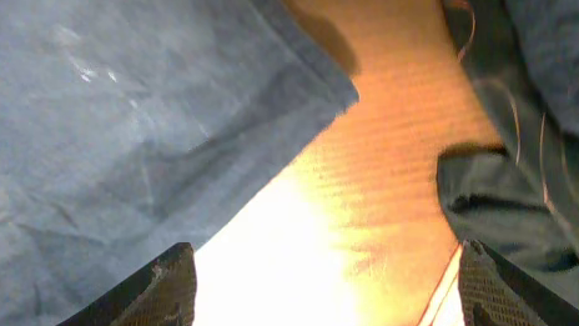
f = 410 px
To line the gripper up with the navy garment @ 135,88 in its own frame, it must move 0.5 cm up.
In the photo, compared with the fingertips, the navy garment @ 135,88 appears higher.
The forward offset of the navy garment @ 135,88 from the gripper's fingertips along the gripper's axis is 11.8 cm.
